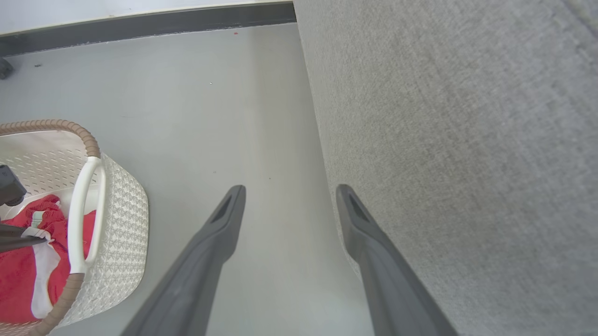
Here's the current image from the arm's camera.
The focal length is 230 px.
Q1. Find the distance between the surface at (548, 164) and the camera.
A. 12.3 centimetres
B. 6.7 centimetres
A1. B

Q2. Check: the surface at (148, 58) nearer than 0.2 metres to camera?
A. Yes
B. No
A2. B

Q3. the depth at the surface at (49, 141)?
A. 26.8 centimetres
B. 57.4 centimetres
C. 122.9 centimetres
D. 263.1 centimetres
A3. A

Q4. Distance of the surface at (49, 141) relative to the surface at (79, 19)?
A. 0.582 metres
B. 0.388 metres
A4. B

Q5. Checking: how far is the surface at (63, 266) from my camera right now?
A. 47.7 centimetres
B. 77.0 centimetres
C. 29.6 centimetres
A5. C

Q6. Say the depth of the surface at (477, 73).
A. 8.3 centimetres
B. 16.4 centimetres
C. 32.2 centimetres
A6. A

